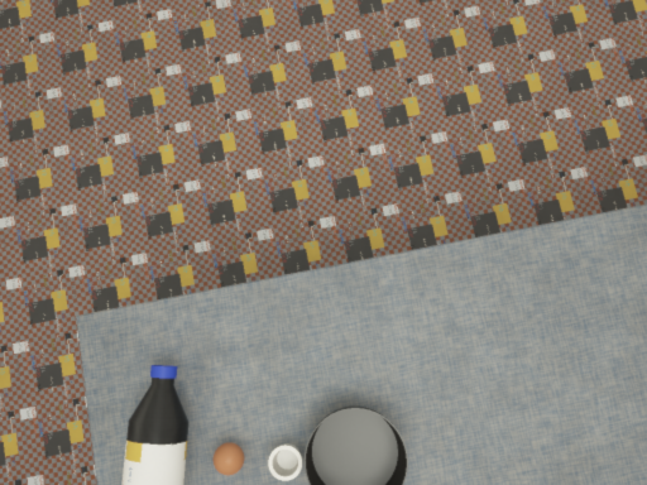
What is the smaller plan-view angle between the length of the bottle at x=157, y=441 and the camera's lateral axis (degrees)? Approximately 87°.
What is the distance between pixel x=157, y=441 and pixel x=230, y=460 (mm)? Approximately 86 mm.
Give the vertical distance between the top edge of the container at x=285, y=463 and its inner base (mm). Approximately 29 mm.
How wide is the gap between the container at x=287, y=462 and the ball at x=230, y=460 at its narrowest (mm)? Approximately 31 mm.
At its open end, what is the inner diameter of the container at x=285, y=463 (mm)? Approximately 30 mm.
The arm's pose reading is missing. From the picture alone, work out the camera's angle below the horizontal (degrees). Approximately 80°.
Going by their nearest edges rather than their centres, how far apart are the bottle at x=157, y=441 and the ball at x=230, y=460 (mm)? Approximately 31 mm.
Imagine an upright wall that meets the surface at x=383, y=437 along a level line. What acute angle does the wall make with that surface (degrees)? Approximately 90°.
